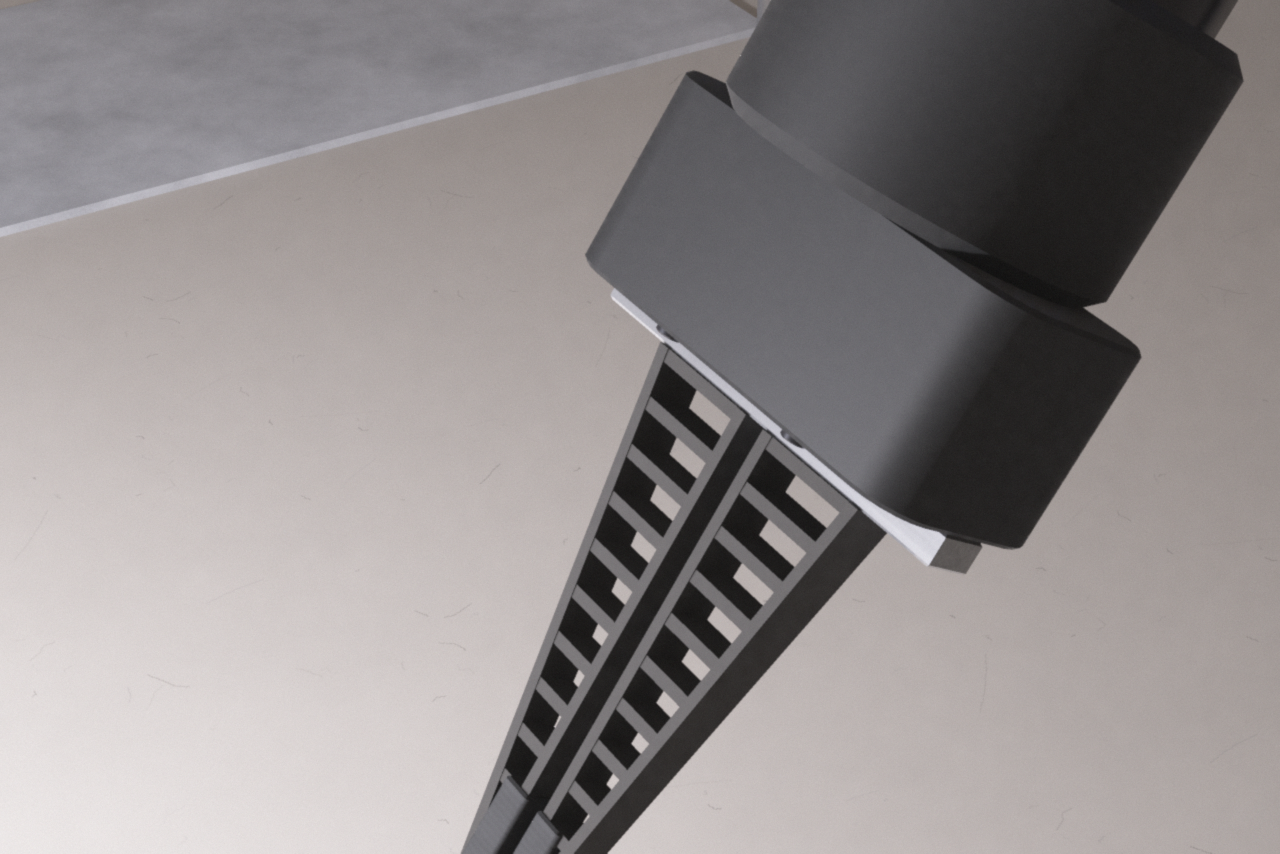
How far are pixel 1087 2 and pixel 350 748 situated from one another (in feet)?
2.126

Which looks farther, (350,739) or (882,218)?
(350,739)

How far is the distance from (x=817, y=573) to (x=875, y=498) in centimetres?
3.0

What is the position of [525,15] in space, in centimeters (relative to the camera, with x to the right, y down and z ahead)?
(-7.3, -26.4, 147.8)

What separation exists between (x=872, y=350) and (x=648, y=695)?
81 millimetres

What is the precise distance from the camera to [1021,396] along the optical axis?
0.340 meters

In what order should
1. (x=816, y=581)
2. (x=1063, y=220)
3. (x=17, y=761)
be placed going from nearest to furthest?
(x=1063, y=220) < (x=816, y=581) < (x=17, y=761)

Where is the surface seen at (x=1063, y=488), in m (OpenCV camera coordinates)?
(0.197, 0.029, 1.074)

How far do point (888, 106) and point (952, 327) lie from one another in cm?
3.4

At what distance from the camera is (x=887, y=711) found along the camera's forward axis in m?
0.945

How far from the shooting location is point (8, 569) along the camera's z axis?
39.83 inches

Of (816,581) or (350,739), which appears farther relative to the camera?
(350,739)

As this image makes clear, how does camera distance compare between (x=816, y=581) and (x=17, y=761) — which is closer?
(x=816, y=581)

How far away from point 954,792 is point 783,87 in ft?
1.973

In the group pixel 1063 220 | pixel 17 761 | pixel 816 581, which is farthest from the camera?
pixel 17 761

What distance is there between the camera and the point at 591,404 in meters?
1.125

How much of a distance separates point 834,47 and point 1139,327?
0.880 m

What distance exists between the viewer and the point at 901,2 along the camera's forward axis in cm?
33.5

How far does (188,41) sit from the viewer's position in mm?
1438

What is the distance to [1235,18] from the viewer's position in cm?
150.4

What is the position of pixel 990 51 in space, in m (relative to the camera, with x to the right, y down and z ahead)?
(0.050, -0.054, 0.331)

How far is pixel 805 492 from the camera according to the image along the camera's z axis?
106.8cm

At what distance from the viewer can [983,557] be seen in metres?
1.030
